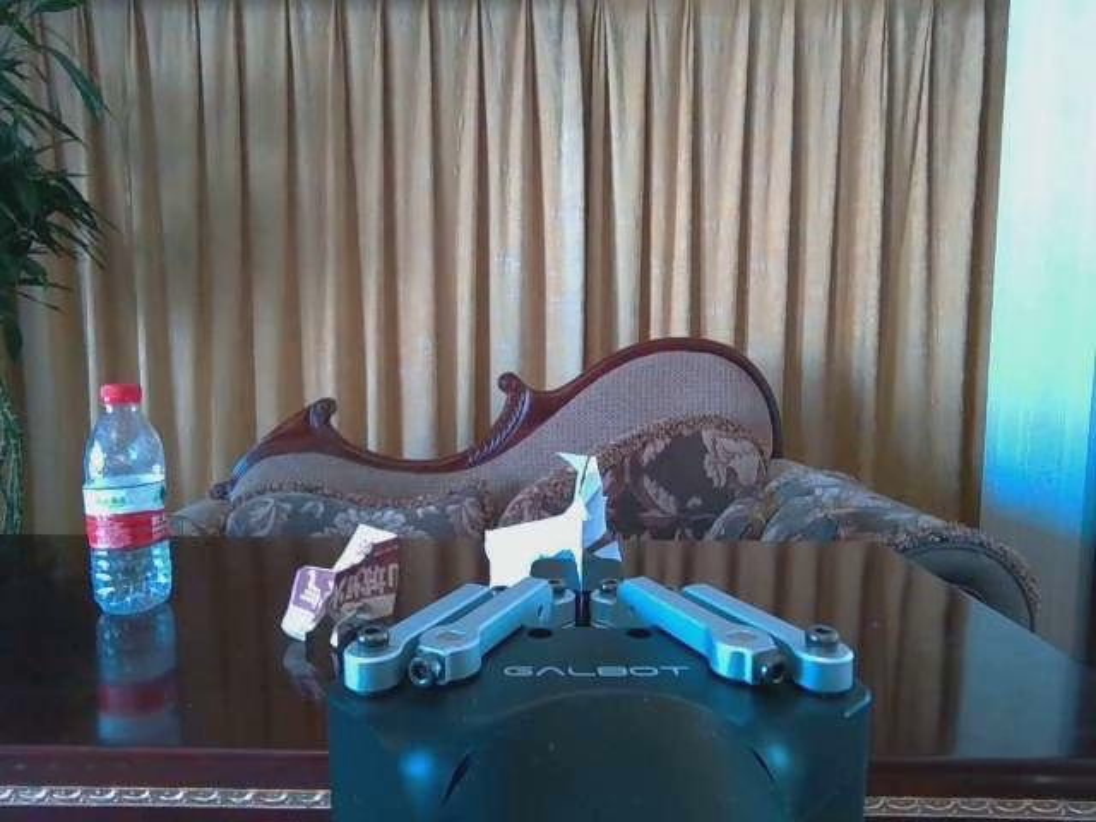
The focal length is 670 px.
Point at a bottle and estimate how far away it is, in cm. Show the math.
Pixel: (124, 454)
Endpoints: (118, 383), (132, 612)
Size in pixels = √((132 − 118)² + (612 − 383)²) = 229 px
Actual size ≈ 20.5 cm
Depth = focal length × actual size / size in pixels = 670 × 20.5 / 229 = 60.0 cm
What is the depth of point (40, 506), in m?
2.54
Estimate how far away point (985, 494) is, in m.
2.13
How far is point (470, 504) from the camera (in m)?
1.81
